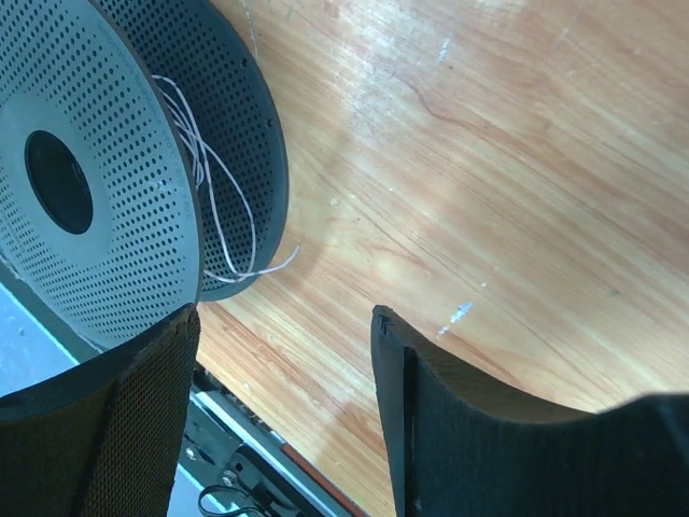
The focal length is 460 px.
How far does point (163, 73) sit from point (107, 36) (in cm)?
7.7

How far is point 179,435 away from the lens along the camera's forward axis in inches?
4.71

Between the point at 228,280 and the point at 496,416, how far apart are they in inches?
9.33

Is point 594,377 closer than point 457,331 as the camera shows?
Yes

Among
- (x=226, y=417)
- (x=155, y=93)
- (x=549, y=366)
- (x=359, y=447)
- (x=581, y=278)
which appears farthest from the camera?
(x=226, y=417)

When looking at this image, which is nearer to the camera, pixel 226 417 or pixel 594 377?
pixel 594 377

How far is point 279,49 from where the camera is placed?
207 millimetres

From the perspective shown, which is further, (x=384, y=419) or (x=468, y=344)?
(x=468, y=344)

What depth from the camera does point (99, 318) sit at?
0.831 ft

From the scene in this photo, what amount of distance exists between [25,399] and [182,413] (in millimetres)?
56

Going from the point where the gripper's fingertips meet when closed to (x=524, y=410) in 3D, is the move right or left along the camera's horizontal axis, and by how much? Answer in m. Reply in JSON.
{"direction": "right", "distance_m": 0.045}

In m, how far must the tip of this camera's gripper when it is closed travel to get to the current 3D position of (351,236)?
0.092

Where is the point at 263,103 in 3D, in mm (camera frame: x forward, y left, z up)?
(220, 39, 74)

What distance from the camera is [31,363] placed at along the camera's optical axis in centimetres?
51.5

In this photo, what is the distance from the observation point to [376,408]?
0.901ft

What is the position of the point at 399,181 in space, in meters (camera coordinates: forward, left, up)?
(0.208, -0.024, 0.034)

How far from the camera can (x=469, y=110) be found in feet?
0.599

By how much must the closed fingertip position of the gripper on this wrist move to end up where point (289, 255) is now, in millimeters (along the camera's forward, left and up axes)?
(109, 12, 20)

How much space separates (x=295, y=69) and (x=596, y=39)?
117 mm

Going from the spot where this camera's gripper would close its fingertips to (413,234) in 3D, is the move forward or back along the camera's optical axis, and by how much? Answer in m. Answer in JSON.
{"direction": "forward", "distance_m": 0.068}

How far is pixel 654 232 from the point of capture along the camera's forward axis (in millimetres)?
172

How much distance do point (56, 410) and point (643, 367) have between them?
0.207 m

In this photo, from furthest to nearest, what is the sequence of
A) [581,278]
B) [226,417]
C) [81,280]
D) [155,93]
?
[226,417] > [81,280] > [581,278] > [155,93]

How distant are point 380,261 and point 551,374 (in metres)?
0.091

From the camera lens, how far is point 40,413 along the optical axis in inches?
2.36

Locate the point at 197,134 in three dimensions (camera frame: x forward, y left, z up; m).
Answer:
(0.241, 0.079, 0.067)

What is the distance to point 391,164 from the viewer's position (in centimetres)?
20.6
